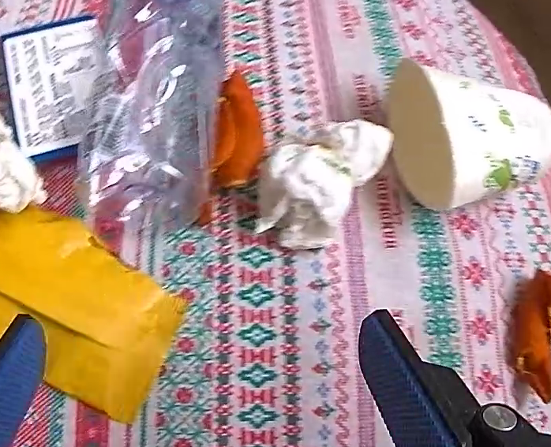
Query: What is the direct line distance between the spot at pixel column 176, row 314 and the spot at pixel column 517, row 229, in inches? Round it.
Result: ~8 inches
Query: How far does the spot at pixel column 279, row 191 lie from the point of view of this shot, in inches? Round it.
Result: ~8 inches
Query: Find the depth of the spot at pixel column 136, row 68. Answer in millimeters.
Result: ~200 millimeters
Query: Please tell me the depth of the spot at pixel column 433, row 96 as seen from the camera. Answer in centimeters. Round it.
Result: ~22 centimeters
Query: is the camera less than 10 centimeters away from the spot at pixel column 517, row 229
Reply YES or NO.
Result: NO
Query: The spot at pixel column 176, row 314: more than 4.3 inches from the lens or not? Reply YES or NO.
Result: YES
